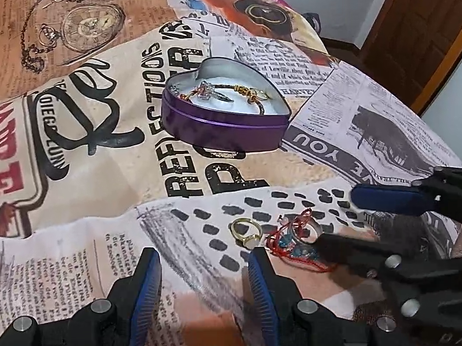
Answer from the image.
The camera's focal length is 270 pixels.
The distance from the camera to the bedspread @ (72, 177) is 18.2 centimeters.
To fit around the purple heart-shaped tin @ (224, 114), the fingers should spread 10.0 centimeters.
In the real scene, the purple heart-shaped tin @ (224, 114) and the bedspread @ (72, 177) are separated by 11.9 centimeters, point to point.
